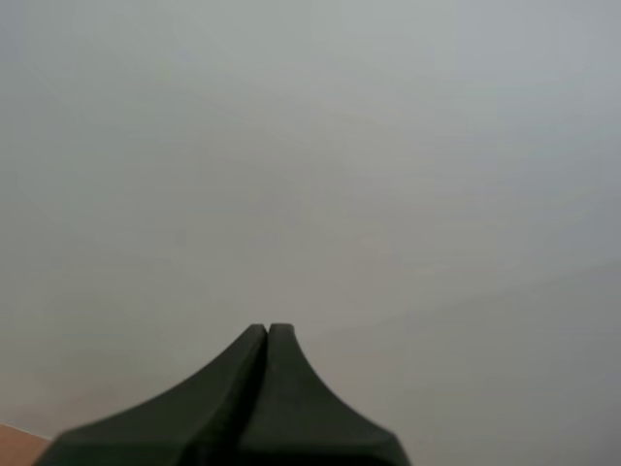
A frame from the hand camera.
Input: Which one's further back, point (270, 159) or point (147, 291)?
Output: Point (147, 291)
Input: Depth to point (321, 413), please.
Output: 0.062 m
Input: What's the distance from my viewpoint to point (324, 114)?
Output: 0.305 m
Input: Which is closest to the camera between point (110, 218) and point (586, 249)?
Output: Point (586, 249)
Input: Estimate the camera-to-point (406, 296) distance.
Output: 0.356 m
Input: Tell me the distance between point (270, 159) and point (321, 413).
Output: 0.282 m
